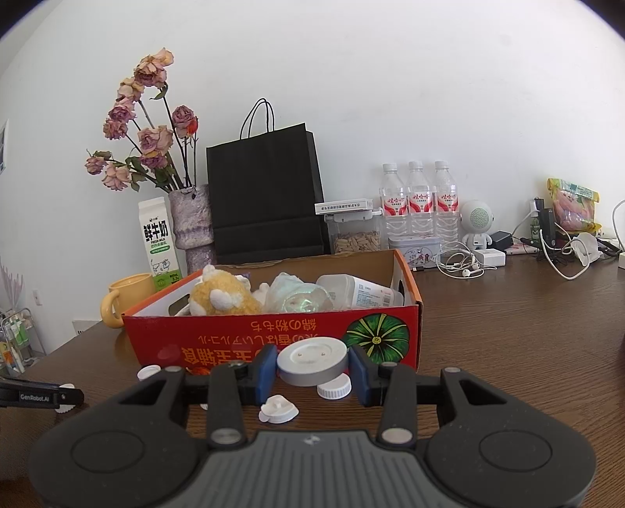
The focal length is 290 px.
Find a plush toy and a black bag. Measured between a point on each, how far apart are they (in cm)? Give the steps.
Plush toy: at (222, 293), depth ~ 25.9 cm
Black bag: at (265, 191), depth ~ 59.7 cm
Offset across the image ~ 20.6 cm
Depth offset = 59.7 - 25.9 = 33.8 cm
Distance = sqrt(offset across the image**2 + depth offset**2) = sqrt(20.6**2 + 33.8**2) = 39.6 cm
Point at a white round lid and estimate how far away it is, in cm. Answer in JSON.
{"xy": [311, 362], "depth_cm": 12.3}
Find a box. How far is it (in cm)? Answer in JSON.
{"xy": [198, 342], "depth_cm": 27.1}
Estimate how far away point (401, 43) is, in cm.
53.0
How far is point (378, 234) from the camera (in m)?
0.588
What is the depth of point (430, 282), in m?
0.475
